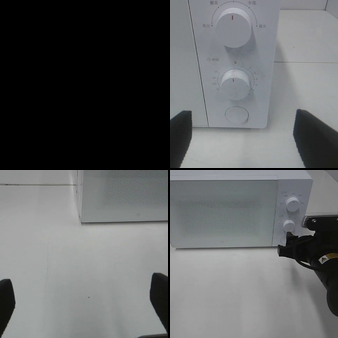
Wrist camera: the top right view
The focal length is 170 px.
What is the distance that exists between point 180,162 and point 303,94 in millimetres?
320

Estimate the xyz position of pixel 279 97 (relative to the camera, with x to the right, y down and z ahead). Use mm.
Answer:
(54, 27, 372)

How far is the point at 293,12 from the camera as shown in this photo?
3.077 feet

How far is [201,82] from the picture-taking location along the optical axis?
8.93 inches

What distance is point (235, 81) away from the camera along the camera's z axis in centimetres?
21.3

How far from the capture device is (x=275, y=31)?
19.5 cm

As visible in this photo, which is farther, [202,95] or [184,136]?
[202,95]

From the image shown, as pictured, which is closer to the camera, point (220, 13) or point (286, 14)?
point (220, 13)

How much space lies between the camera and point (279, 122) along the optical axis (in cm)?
31.7

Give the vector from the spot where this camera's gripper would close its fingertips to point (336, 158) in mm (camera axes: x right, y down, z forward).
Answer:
(41, 4, -45)

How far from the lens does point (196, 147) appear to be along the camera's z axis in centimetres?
26.8

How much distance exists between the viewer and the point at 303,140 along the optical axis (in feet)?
0.359

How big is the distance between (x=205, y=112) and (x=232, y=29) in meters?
0.137

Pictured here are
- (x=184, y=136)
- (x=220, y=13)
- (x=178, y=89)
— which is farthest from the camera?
(x=178, y=89)

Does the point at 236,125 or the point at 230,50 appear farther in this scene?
the point at 236,125

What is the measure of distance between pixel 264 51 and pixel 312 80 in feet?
0.843

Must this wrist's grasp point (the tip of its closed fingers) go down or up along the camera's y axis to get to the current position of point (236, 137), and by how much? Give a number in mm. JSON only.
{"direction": "down", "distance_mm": 60}

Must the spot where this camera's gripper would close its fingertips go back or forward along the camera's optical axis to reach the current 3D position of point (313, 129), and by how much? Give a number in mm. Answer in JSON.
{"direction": "back", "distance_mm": 24}

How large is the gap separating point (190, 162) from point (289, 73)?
0.305 m

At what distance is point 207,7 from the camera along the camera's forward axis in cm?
17.4

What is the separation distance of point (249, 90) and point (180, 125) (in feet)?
0.430

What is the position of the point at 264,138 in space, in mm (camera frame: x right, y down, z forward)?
(17, 88, 288)

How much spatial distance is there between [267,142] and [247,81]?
0.390 ft

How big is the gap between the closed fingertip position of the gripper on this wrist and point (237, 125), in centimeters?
16.5

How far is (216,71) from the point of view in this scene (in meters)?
0.218

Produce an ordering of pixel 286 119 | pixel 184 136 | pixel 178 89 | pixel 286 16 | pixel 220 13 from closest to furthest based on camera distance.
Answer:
1. pixel 184 136
2. pixel 220 13
3. pixel 178 89
4. pixel 286 119
5. pixel 286 16

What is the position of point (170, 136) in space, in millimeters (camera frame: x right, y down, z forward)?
(-41, 25, 84)
